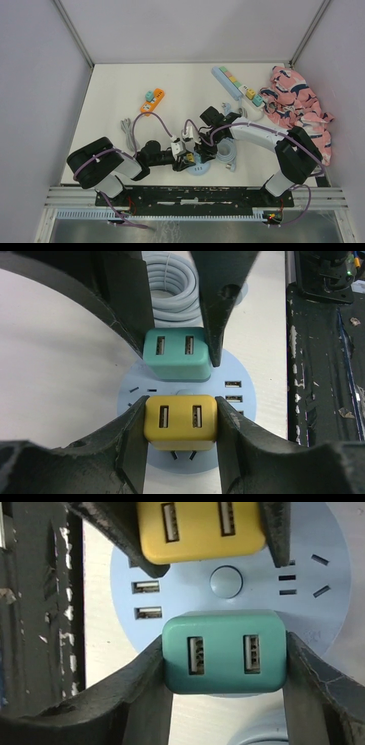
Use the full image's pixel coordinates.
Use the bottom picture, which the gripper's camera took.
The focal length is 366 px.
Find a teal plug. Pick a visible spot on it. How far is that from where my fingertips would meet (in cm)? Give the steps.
Where the fingertips would meet: pixel (227, 639), depth ≈ 15.0 cm
Teal plug: pixel (223, 650), depth ≈ 11.6 cm
Forward = object depth − fingertip depth = 11.6 − 15.0 = -3.4 cm
Right of the fingertips ≈ -0.1 cm
Down from the fingertips ≈ 0.0 cm
Distance = √(forward² + right² + down²) = √((-3.4)² + (-0.1)² + 0.0²) = 3.4 cm
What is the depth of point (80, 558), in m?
0.216
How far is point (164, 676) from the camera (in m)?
0.116
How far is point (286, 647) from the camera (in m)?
0.124
